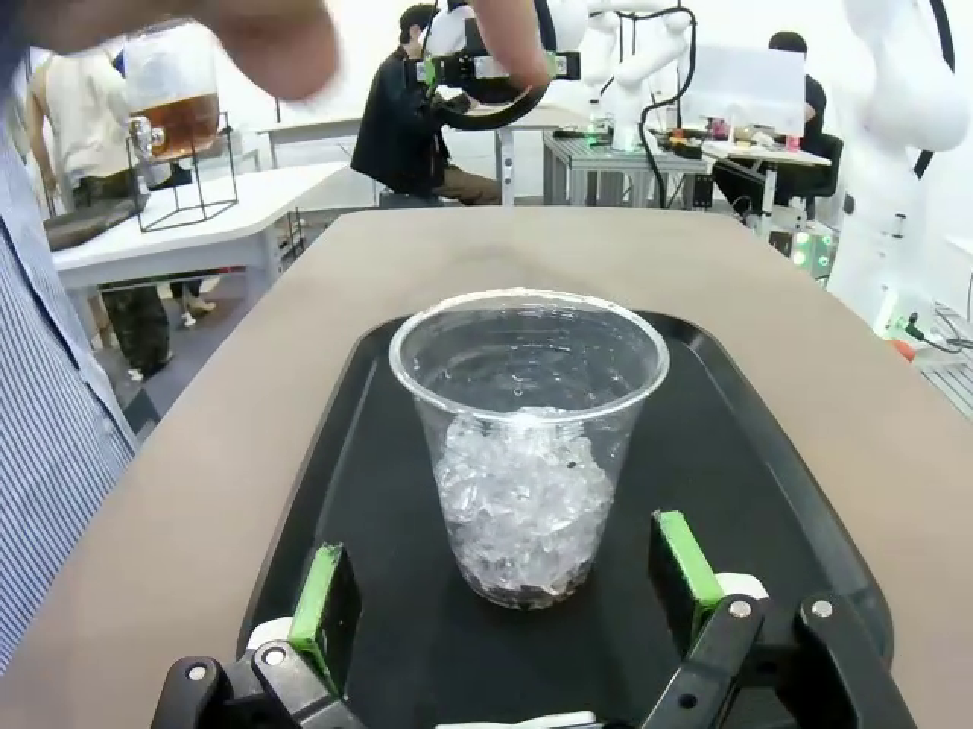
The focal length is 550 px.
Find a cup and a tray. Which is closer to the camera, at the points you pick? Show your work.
Cup: at (528, 380), depth ≈ 22.6 cm
Tray: at (444, 656), depth ≈ 19.7 cm
Compare the depths: 19.7 < 22.6
Closer to the camera: tray
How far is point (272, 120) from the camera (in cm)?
340.3
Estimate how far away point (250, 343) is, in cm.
41.6
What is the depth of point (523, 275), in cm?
52.4
